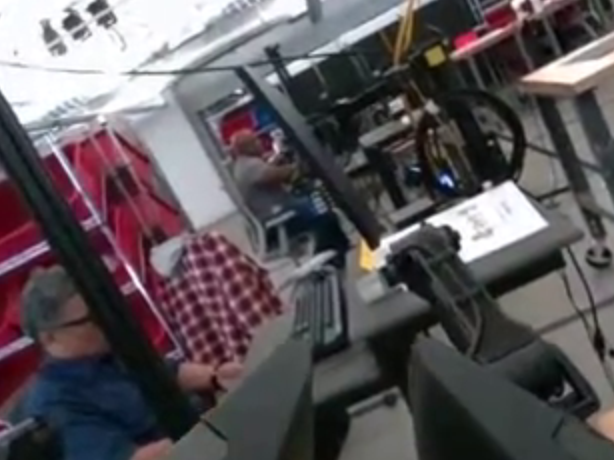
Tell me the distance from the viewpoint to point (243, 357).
240.1 centimetres
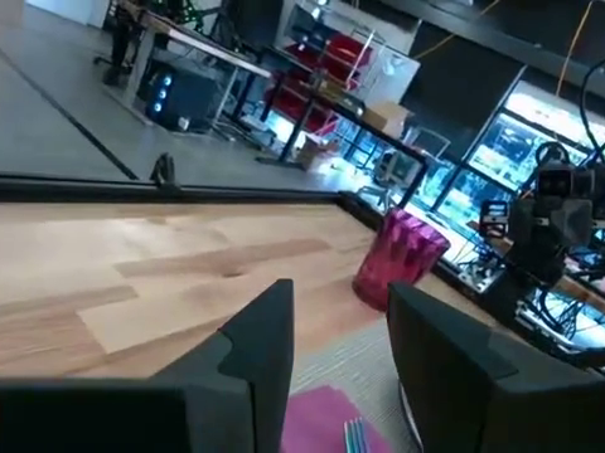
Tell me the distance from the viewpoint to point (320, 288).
49.3 centimetres
